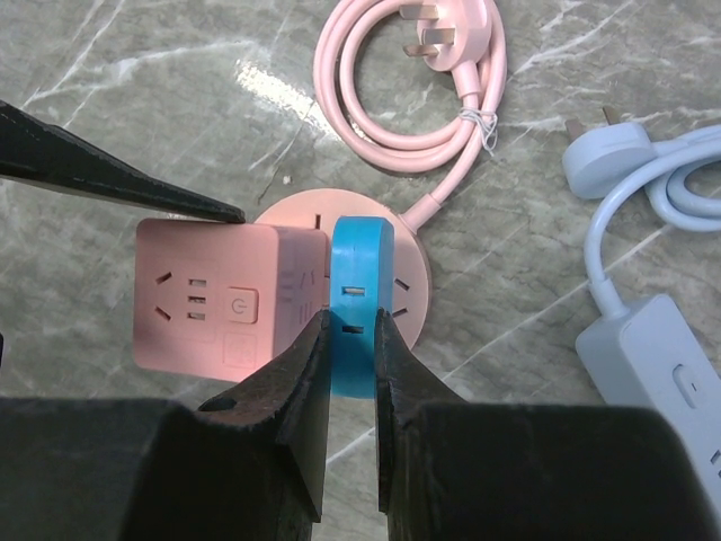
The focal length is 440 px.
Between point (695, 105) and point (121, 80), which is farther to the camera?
point (121, 80)

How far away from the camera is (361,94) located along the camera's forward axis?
23.8 centimetres

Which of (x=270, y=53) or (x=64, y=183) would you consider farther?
(x=270, y=53)

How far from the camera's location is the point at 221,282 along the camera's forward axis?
0.162 meters

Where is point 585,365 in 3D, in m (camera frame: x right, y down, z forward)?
(0.100, 0.045, 0.204)

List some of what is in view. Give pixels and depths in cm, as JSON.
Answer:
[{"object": "pale-blue power strip", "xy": [664, 372], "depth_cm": 18.5}]

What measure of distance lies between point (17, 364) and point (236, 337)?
224 millimetres

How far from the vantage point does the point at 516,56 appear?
0.733 feet

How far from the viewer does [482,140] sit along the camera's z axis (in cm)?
21.2

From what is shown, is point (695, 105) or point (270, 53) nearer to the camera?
point (695, 105)

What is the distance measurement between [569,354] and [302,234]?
0.496 feet

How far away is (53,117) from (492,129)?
0.863 ft

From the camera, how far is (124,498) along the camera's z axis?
0.031 meters

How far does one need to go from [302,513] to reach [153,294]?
11.5 centimetres

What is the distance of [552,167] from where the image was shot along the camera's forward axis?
223 mm

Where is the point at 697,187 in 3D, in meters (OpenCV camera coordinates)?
(0.159, -0.039, 0.212)

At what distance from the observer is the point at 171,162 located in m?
0.259

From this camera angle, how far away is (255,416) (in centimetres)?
6.6
